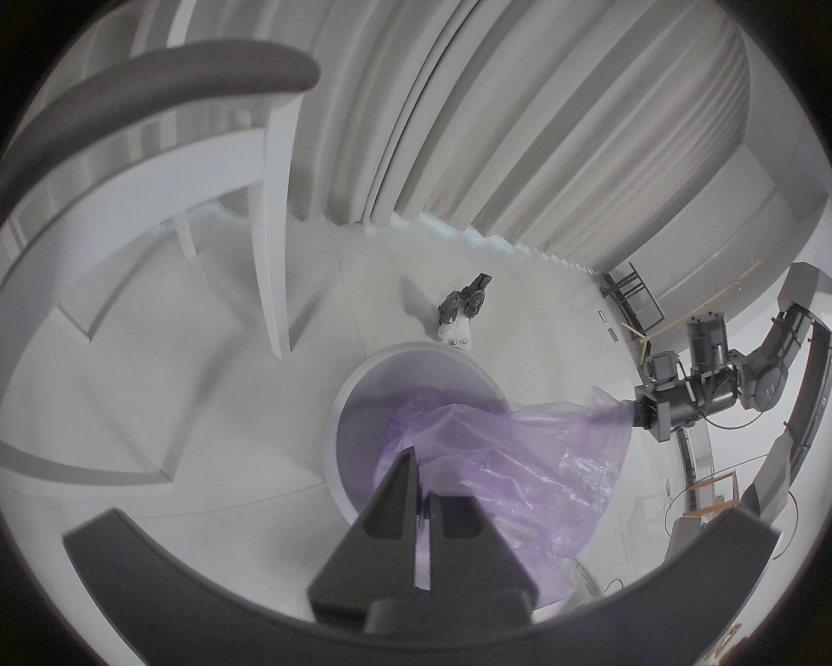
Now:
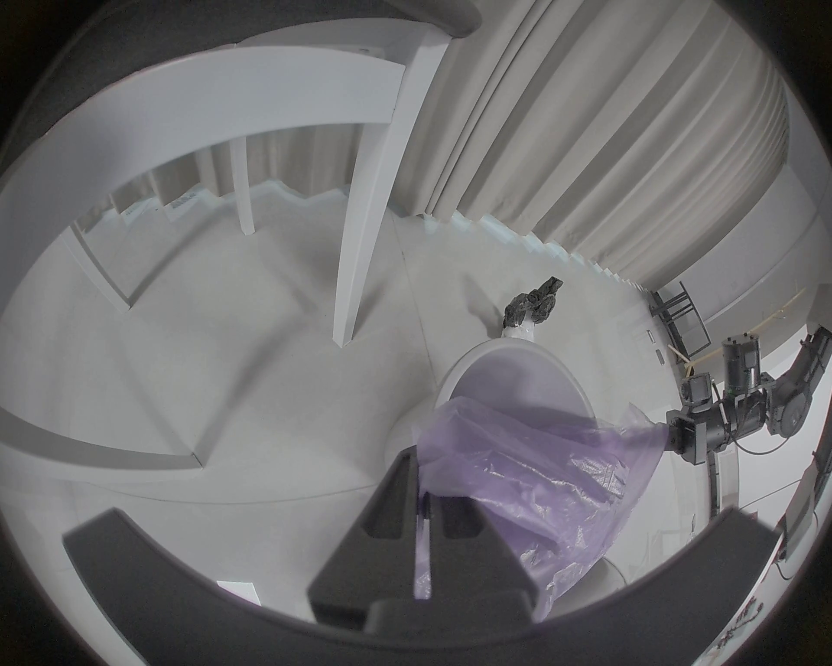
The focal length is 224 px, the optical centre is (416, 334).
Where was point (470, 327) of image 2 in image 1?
[407, 327]
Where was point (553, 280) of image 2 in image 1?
[481, 276]
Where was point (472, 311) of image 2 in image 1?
[409, 311]
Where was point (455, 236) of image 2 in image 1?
[393, 238]
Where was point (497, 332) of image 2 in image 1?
[434, 329]
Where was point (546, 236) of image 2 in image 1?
[486, 230]
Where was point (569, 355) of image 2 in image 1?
[512, 343]
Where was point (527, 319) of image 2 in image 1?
[460, 315]
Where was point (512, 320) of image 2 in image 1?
[446, 317]
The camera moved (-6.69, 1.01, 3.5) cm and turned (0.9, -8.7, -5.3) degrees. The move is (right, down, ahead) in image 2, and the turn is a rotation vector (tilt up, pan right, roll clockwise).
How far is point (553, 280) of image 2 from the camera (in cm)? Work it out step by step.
Same point in image 1: (481, 276)
Lens distortion: too large to triangulate
Depth by eye ~ 47.2 cm
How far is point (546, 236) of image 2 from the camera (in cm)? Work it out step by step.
Same point in image 1: (486, 230)
Lens distortion: too large to triangulate
Depth by eye ~ 85.9 cm
